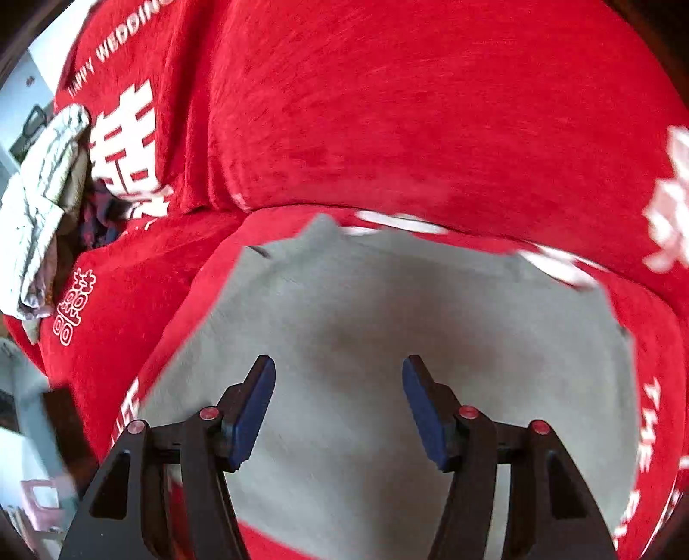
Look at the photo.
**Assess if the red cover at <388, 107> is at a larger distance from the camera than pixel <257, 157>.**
No.

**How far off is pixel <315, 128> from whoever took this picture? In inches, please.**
8.0 inches.

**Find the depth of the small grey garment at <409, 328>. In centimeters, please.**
20.3 centimeters.

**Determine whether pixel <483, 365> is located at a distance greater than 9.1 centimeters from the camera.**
Yes.

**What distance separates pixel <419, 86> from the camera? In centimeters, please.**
14.4 centimeters.

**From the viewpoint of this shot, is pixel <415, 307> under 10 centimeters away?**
No.

